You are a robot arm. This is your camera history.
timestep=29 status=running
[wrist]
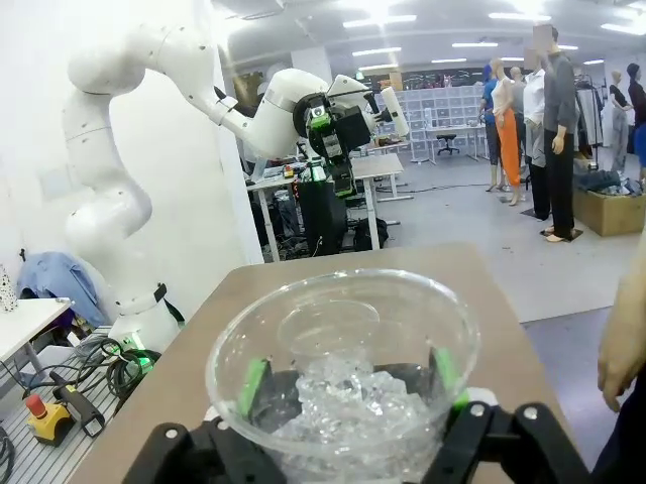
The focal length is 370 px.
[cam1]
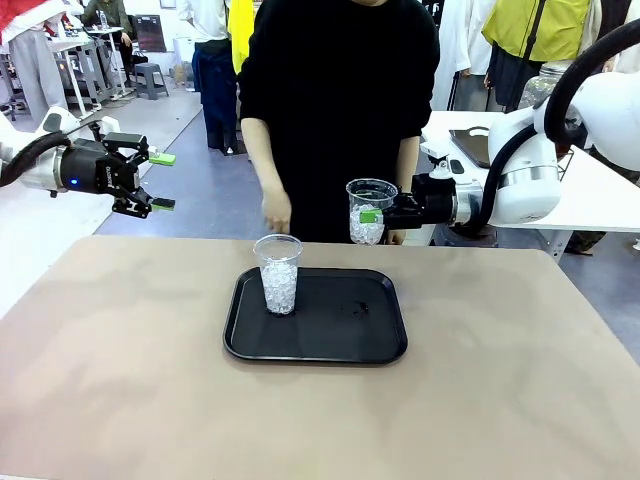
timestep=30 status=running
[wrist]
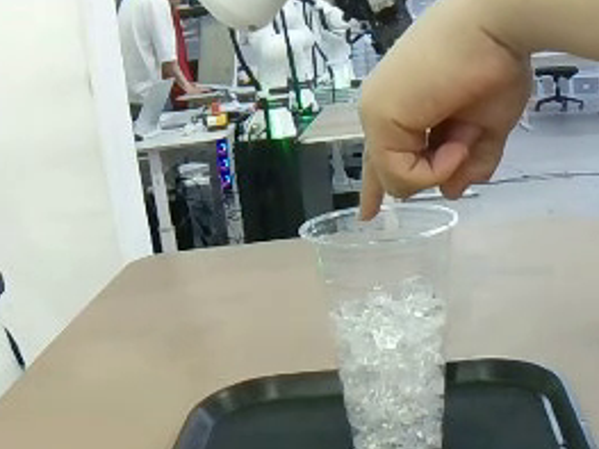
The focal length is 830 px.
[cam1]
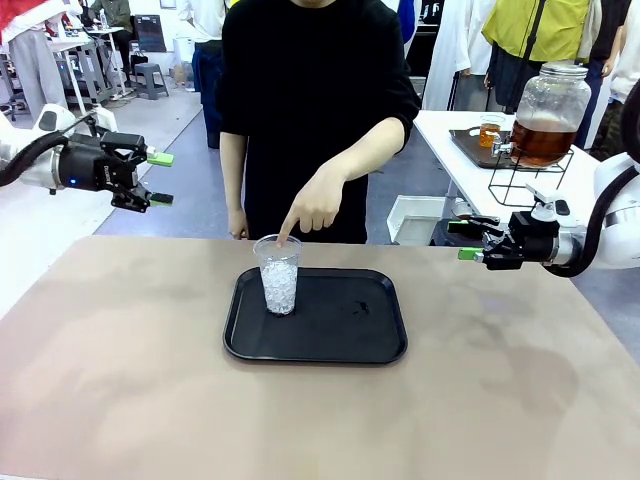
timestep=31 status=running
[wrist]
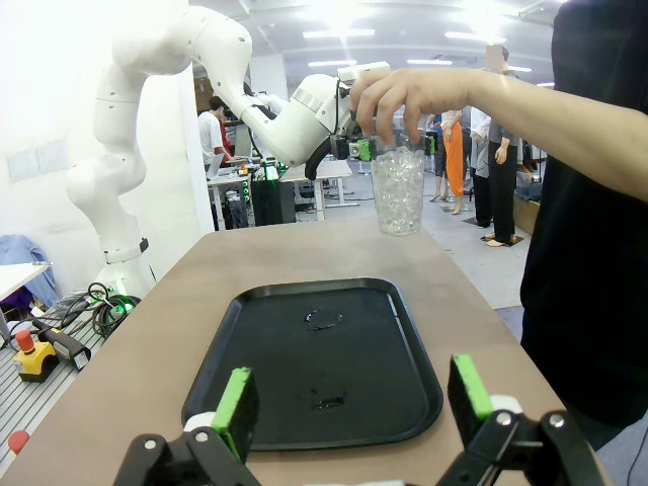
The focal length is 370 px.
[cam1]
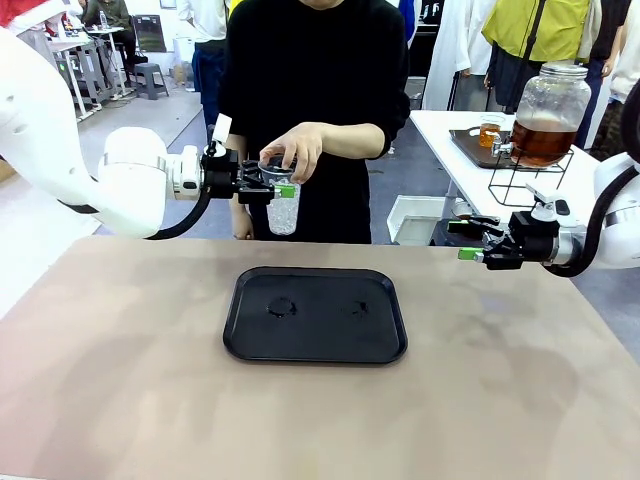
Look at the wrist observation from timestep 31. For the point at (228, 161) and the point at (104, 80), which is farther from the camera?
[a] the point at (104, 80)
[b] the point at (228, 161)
b
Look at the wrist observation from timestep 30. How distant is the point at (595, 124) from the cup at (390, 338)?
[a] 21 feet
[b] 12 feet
a
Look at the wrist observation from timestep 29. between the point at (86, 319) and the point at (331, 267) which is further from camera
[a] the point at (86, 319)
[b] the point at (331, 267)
a
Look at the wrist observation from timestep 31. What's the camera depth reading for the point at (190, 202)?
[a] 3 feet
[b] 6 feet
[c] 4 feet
b
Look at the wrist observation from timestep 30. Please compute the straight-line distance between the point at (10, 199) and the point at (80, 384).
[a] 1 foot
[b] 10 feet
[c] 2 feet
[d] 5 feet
d
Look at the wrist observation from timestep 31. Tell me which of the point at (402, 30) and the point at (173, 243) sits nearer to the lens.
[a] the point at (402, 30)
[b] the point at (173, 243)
b
